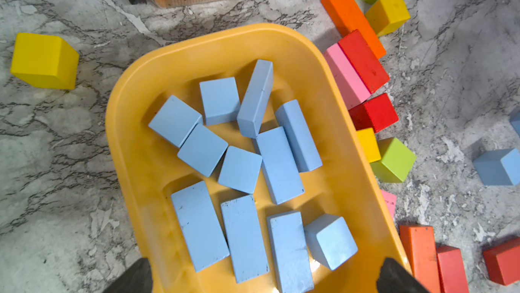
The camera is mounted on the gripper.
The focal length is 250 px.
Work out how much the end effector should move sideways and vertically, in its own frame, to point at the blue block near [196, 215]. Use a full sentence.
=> The gripper should go 5.1 centimetres to the left and 6.2 centimetres down.
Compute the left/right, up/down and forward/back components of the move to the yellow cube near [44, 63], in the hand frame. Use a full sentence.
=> Go 15.8 centimetres to the left, 4.2 centimetres up and 12.3 centimetres forward.
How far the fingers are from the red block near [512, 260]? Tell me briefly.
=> 32.2 centimetres, roughly.
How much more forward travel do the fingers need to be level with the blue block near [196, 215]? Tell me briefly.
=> The blue block near [196, 215] is 8.8 centimetres ahead.
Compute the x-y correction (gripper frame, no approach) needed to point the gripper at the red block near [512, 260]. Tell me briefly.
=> Go 26.2 centimetres to the right and 14.8 centimetres down.
